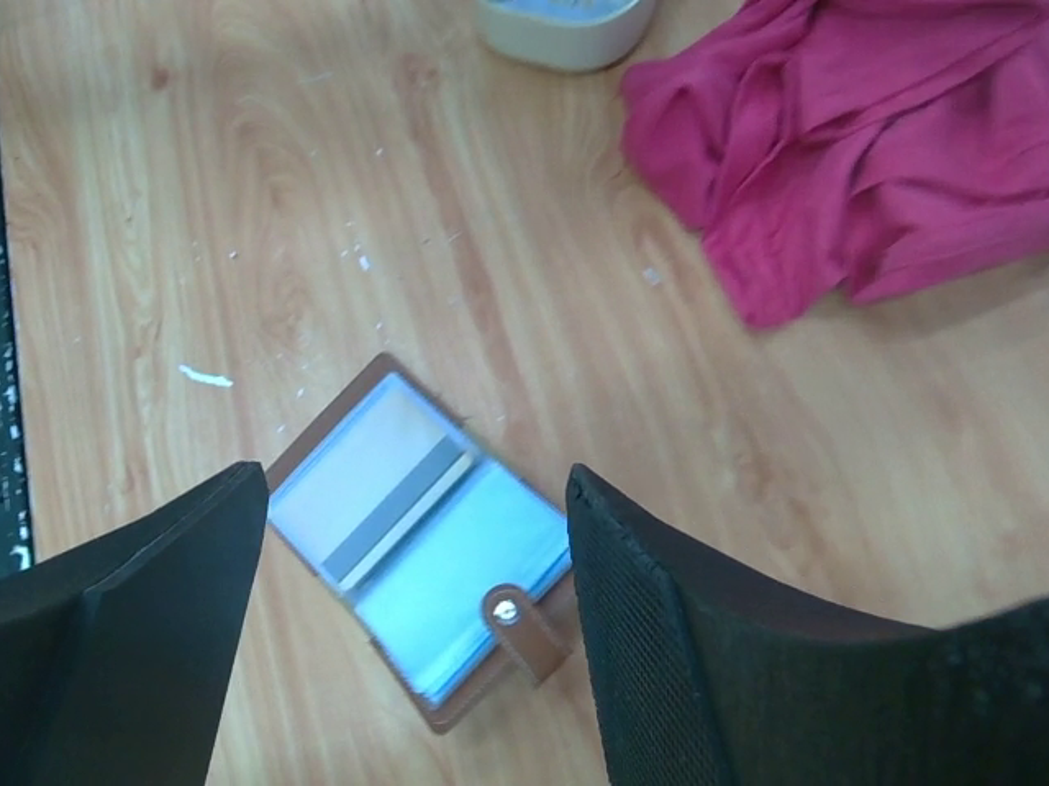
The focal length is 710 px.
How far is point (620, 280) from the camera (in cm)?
36.1
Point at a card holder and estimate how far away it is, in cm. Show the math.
Pixel: (410, 519)
Opposite edges: (348, 606), (514, 475)
Size in pixels = sqrt((514 - 348)^2 + (606 - 475)^2) = 211 px
True size: about 9.8 cm
Distance from the camera = focal length * true size / size in pixels = 710 * 9.8 / 211 = 33.0 cm
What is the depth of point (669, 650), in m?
0.080
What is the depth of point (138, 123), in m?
0.442
